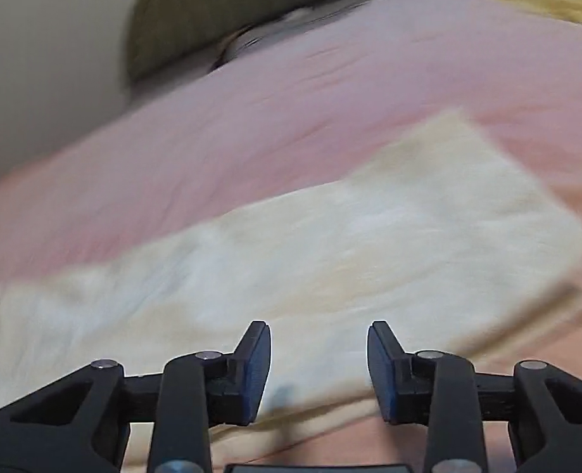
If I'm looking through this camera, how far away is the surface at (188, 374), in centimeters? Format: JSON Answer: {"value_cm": 9.0}
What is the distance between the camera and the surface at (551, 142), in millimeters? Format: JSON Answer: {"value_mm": 314}
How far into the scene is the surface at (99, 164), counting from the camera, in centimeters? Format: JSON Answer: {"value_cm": 75.7}
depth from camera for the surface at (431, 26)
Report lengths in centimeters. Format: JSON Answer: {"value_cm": 65.5}
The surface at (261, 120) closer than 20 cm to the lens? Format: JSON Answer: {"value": false}
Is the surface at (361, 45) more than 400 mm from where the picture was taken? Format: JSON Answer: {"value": true}
